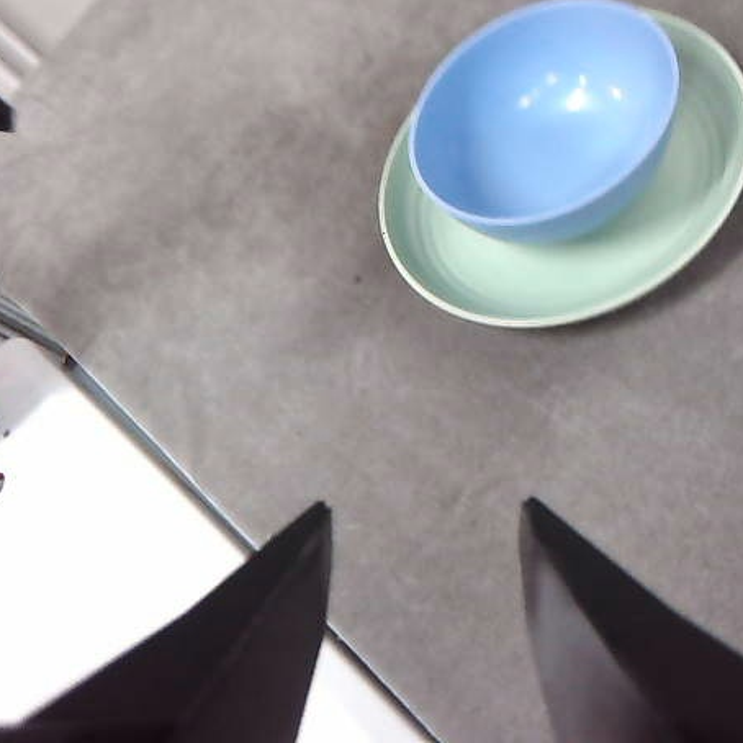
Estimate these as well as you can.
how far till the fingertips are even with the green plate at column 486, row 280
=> approximately 286 mm
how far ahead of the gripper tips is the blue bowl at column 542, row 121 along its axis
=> approximately 333 mm
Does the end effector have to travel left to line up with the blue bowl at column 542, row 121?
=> no
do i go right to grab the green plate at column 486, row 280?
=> yes
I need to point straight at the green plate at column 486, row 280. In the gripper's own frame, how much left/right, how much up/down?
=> 35 mm to the right, then 40 mm down
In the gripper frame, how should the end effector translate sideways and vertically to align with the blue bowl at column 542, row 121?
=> 68 mm to the right, then 40 mm up
